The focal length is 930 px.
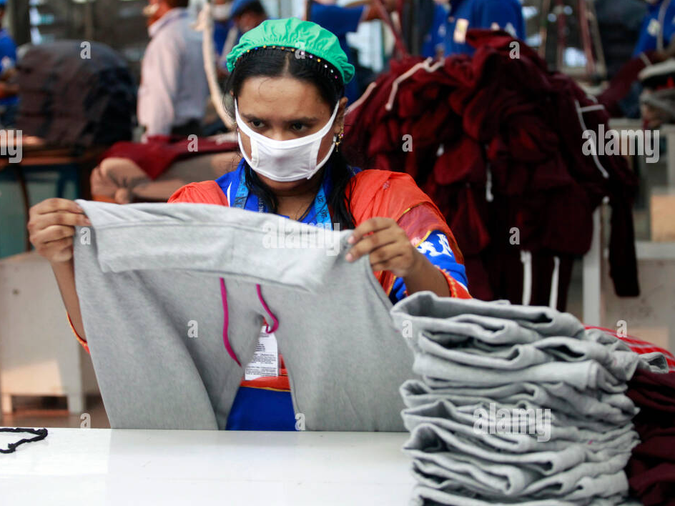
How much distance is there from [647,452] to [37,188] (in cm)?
462

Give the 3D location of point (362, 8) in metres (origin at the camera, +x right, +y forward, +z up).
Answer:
(0.14, 5.32, 1.40)

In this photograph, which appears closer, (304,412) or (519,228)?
(304,412)

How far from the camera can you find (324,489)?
1210 mm

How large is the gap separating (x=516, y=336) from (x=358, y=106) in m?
2.09

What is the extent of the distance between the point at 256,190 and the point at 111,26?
10322mm

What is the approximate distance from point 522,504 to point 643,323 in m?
2.54

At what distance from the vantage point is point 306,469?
1285 mm

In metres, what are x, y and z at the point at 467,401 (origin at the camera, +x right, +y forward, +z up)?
(0.15, 1.10, -0.18)

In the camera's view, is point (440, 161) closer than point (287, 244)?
No

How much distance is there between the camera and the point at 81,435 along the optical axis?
4.80 feet

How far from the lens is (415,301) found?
3.66 feet

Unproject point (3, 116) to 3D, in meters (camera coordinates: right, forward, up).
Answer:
(-2.29, 6.27, 0.93)

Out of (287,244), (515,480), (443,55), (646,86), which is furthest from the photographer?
(646,86)

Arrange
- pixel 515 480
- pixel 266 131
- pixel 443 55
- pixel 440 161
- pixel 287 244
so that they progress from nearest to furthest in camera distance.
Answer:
pixel 515 480 < pixel 287 244 < pixel 266 131 < pixel 440 161 < pixel 443 55

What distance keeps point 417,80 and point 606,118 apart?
65cm

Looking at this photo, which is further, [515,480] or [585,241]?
[585,241]

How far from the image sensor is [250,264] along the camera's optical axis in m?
1.28

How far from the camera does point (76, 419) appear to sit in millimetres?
3599

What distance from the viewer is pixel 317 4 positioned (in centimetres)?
519

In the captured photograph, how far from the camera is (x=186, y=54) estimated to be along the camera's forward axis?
4.99m

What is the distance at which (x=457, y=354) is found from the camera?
1085 mm

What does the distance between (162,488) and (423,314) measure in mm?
426
